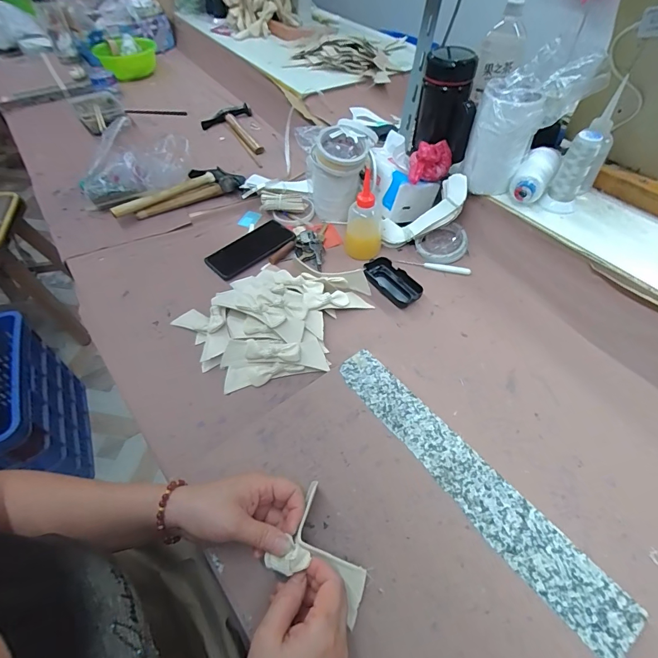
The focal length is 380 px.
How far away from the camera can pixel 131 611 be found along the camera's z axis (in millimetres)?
282

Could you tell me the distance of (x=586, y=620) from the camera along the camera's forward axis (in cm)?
35.6

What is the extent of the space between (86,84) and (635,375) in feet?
5.025

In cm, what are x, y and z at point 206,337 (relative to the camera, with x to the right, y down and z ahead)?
(-18.8, 1.2, 58.4)

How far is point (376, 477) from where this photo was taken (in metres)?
0.436

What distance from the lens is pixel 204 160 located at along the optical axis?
94.8 cm

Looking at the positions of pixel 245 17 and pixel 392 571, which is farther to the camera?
pixel 245 17

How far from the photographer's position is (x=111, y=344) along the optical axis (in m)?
0.600

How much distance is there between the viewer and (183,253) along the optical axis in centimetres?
71.3

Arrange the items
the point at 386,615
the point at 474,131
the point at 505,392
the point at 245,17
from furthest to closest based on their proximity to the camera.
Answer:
the point at 245,17 → the point at 474,131 → the point at 505,392 → the point at 386,615

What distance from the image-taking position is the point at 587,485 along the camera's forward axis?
0.454 m

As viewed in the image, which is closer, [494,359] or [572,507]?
[572,507]

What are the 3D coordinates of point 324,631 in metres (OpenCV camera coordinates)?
(-0.004, 0.236, 0.298)

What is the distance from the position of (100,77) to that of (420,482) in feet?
4.632

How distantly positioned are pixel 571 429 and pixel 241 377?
44.3cm

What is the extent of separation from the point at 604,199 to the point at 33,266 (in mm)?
1733

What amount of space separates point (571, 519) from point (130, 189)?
88.7cm

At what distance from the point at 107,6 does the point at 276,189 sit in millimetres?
1254

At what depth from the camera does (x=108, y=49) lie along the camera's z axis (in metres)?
1.217

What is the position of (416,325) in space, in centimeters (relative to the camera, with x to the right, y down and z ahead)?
(14.0, -0.6, 60.8)

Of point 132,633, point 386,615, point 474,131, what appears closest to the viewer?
point 132,633

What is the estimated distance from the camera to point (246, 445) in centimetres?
46.1
